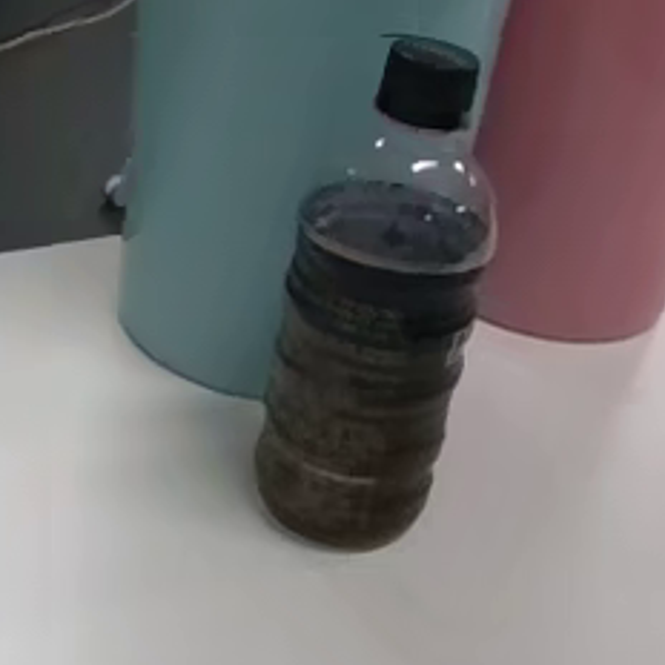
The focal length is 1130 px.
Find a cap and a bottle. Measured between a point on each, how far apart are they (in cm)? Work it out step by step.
Cap: pixel (422, 84), depth ≈ 35.3 cm
Bottle: pixel (379, 313), depth ≈ 36.8 cm
Gap across the image ≈ 7.4 cm
Depth gap = 36.8 - 35.3 = 1.5 cm
Total distance = √(gap across the image² + depth gap²) = √(7.4² + 1.5²) = 7.6 cm
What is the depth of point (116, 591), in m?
0.377
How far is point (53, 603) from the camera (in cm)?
36.9
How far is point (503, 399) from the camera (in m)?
0.521
